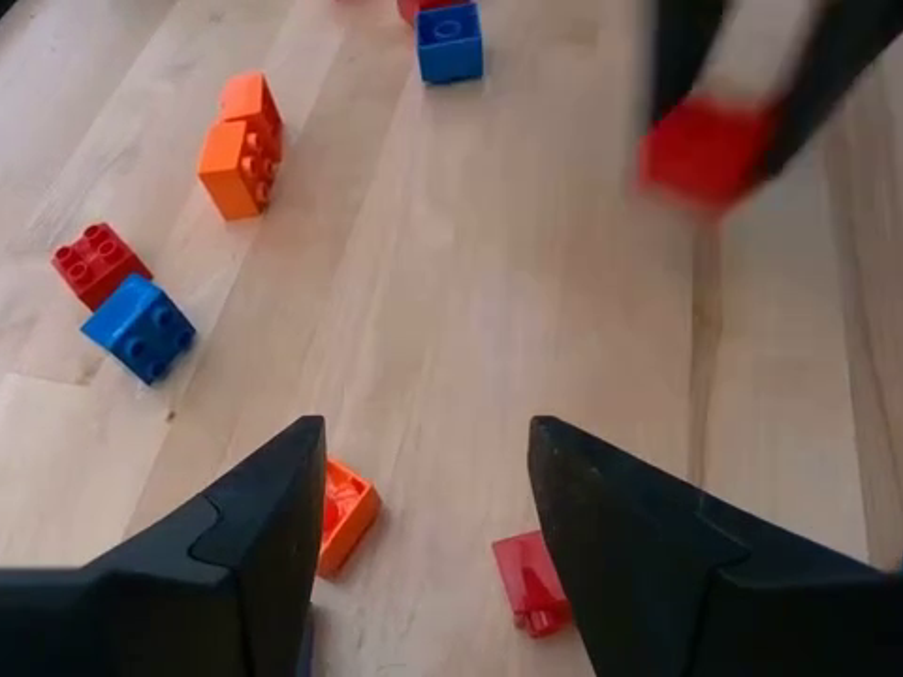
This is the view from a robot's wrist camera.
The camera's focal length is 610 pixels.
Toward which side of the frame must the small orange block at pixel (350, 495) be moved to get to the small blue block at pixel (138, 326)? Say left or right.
left
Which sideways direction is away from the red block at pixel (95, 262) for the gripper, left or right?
right
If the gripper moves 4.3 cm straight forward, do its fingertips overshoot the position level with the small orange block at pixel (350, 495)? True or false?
false
